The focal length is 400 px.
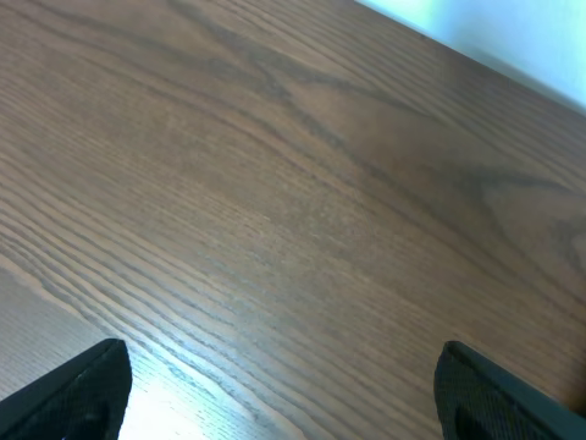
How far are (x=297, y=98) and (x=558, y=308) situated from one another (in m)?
0.277

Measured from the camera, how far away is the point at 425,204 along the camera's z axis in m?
0.336

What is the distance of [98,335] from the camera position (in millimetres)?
315

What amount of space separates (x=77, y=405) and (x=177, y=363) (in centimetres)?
25.9

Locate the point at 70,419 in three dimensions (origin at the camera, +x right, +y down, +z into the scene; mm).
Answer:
(-42, 37, 72)

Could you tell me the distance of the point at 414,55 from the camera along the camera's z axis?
0.354 meters

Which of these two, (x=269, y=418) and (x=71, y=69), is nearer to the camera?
(x=269, y=418)

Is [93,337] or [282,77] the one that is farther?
[282,77]

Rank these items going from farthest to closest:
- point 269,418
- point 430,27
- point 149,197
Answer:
point 430,27, point 149,197, point 269,418

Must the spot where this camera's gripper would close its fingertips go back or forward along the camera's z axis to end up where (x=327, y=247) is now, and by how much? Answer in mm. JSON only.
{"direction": "forward", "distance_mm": 234}

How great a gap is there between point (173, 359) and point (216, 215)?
121mm

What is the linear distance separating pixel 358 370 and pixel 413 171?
0.557ft

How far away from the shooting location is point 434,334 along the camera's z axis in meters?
0.322

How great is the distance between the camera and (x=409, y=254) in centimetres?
33.0

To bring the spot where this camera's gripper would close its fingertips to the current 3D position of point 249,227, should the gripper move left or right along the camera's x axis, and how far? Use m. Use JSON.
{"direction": "left", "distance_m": 0.032}

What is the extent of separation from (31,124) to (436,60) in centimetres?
36.2

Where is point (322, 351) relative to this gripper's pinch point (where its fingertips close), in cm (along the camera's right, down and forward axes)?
(2.8, 7.1, 22.3)

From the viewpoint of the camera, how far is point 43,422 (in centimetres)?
6.3

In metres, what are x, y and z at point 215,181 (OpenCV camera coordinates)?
(-0.066, -0.032, 0.334)

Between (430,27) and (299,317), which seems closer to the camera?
(299,317)

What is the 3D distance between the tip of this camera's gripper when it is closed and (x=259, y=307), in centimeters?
23.0

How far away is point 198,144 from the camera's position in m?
0.337

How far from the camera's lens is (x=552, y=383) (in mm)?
319

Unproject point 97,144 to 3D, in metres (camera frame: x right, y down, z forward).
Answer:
(-0.170, -0.065, 0.336)

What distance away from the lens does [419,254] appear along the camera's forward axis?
0.330m

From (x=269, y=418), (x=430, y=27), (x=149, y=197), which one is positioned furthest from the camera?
(x=430, y=27)

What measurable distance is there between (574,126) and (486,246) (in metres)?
0.133
